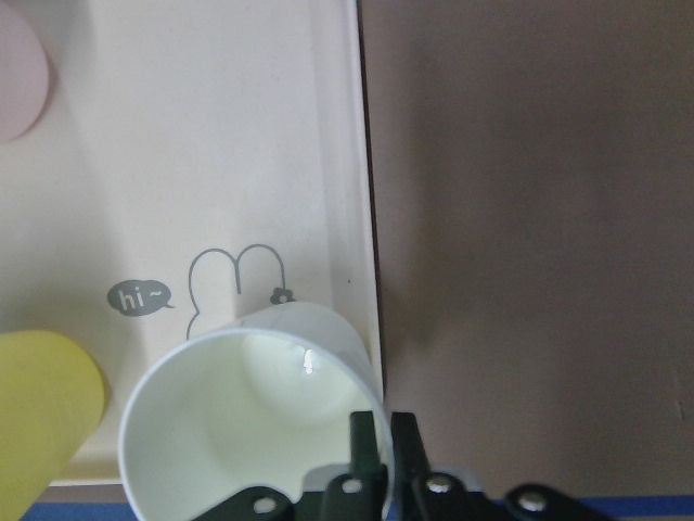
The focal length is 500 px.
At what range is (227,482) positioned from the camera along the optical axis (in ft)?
0.60

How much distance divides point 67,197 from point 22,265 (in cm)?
3.8

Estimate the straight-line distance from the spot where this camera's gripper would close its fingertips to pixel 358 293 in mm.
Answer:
70

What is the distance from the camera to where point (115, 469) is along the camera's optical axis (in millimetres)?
229

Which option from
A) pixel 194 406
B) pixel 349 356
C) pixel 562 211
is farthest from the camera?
pixel 562 211

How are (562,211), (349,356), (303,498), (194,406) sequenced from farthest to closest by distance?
(562,211)
(194,406)
(349,356)
(303,498)

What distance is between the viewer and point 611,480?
223mm

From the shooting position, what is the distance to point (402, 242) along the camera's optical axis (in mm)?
214

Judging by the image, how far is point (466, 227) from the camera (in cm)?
21.1

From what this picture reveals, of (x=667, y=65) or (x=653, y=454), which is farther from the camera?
(x=653, y=454)

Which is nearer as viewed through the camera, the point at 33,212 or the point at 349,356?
the point at 349,356

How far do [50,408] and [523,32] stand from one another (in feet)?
0.75

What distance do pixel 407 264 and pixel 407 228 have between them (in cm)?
1.5

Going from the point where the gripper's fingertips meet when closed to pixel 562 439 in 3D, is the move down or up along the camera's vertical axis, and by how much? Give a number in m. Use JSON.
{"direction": "down", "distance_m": 0.020}

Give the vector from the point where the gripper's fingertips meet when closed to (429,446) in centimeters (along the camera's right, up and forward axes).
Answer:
(2.4, -2.5, 6.6)

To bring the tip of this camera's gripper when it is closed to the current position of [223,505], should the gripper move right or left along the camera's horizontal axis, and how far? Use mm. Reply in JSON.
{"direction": "left", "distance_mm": 39}

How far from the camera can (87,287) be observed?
0.22 meters

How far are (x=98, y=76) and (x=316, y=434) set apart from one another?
0.577 feet

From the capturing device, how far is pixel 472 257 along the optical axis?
21.3 cm

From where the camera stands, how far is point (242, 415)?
0.686 feet

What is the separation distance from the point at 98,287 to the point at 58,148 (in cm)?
6.1

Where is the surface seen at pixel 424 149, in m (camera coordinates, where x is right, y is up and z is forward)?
(0.031, 0.047, 0.208)

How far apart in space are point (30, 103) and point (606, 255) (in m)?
0.25

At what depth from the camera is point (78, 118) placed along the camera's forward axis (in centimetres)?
21.1

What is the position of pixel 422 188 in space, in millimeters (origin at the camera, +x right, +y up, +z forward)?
(30, 31, 210)

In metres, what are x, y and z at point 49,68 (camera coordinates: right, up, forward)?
(-0.125, 0.080, 0.208)

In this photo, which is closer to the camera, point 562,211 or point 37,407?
point 37,407
